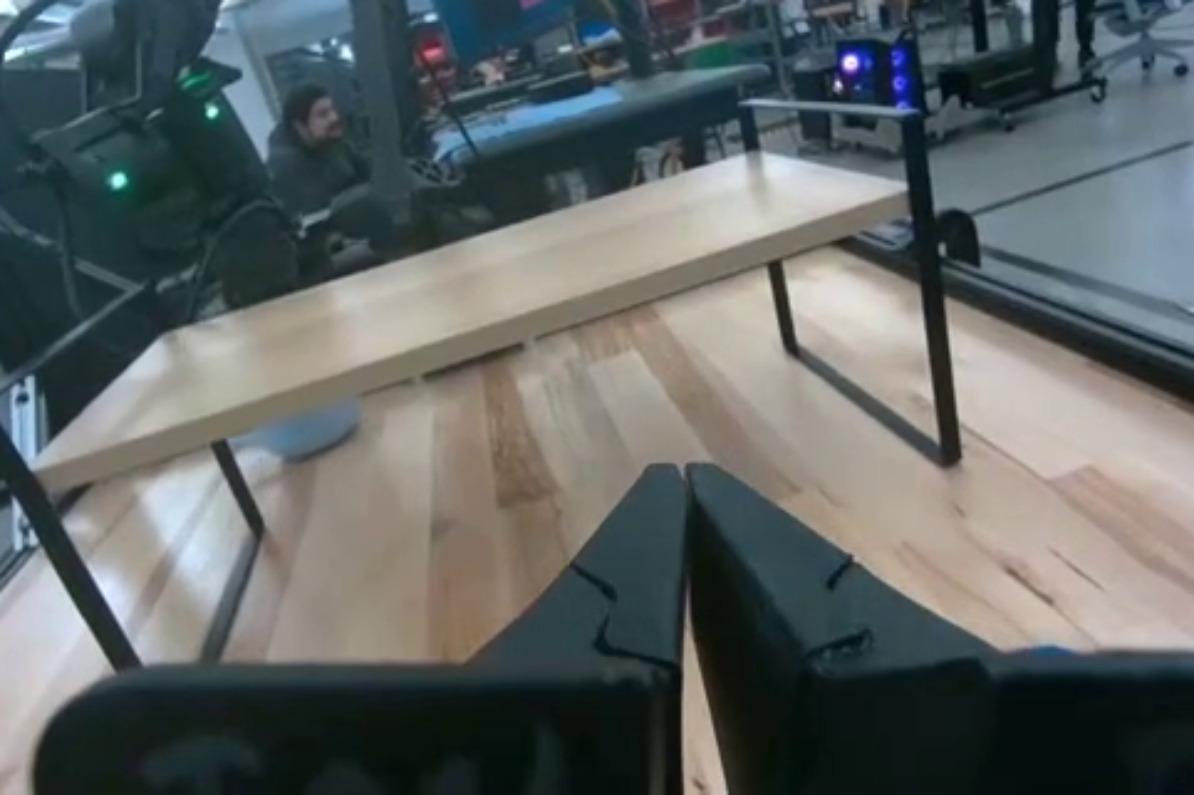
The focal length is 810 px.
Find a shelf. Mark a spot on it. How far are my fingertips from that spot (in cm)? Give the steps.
Where the fingertips would meet: at (681, 490), depth ≈ 10.9 cm
Shelf: at (476, 276), depth ≈ 41.3 cm
Forward = object depth - fingertip depth = 41.3 - 10.9 = 30.4 cm
Right of the fingertips ≈ -7.5 cm
Down from the fingertips ≈ -5.8 cm
Straight-line distance = sqrt(forward^2 + right^2 + down^2) = sqrt(30.4^2 + (-7.5)^2 + (-5.8)^2) = 31.8 cm
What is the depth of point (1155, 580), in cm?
31.1
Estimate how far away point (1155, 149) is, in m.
3.275
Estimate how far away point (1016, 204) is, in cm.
322.6
